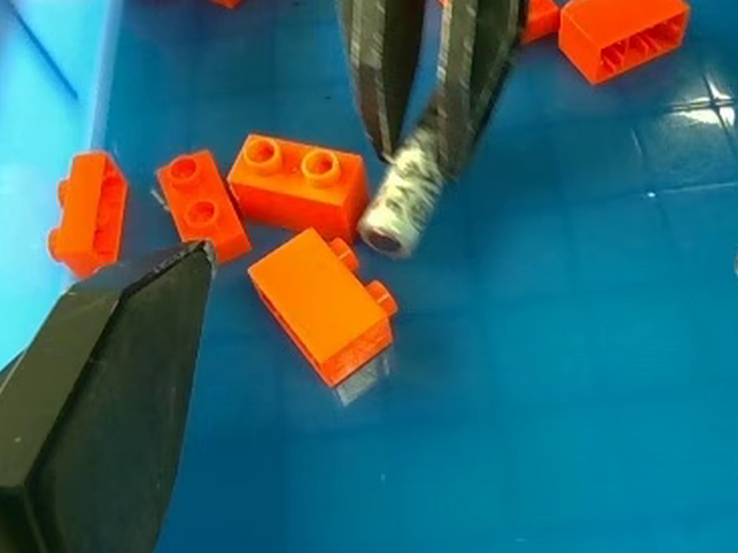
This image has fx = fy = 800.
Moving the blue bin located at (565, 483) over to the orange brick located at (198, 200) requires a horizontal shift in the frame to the left.
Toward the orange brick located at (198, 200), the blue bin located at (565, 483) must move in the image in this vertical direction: up.
